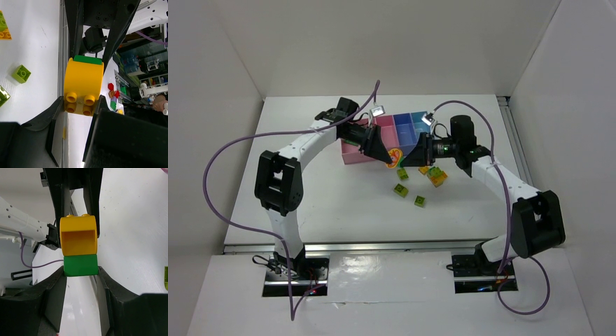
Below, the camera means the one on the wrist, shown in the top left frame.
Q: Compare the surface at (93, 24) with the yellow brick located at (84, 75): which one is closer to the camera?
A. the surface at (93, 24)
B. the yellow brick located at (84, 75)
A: B. the yellow brick located at (84, 75)
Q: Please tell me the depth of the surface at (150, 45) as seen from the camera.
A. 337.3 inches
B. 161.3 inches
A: B. 161.3 inches
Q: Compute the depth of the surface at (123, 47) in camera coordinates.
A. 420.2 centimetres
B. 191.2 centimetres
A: A. 420.2 centimetres
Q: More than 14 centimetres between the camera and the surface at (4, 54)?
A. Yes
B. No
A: A. Yes
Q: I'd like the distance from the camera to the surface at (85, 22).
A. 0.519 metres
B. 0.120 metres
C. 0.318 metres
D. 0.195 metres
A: D. 0.195 metres
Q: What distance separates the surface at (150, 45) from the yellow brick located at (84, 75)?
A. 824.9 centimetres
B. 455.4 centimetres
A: B. 455.4 centimetres
